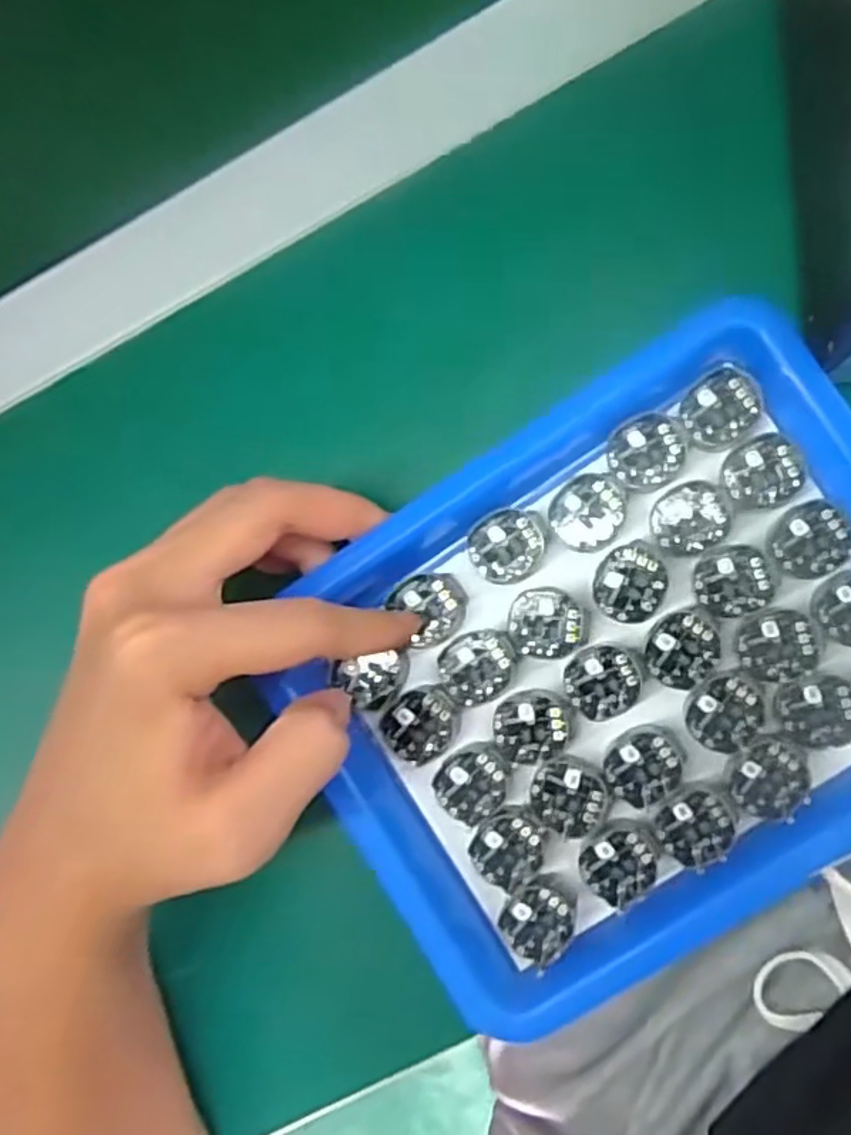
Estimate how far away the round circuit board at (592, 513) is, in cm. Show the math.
Edge pixels: (547, 512), (626, 512)
True span ≈ 2.7 cm
Apparent span = 626 − 547 = 79 px
Focal length ≈ 810 px
Depth = focal length × true span ÷ apparent span = 810 × 2.7 ÷ 79 = 27.7 cm
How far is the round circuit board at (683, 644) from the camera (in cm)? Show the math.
Edge pixels: (682, 608), (682, 690)
True span ≈ 2.8 cm
Apparent span = 690 − 608 = 82 px
Depth = focal length × true span ÷ apparent span = 810 × 2.8 ÷ 82 = 27.7 cm
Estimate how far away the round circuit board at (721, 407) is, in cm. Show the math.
Edge pixels: (752, 379), (692, 439)
True span ≈ 3.0 cm
Apparent span = √((752 − 692)² + (439 − 379)²) = 85 px
Depth = focal length × true span ÷ apparent span = 810 × 3.0 ÷ 85 = 28.6 cm
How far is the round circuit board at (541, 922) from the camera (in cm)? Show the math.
Edge pixels: (539, 874), (539, 970)
True span ≈ 3.4 cm
Apparent span = 970 − 874 = 96 px
Depth = focal length × true span ÷ apparent span = 810 × 3.4 ÷ 96 = 28.7 cm
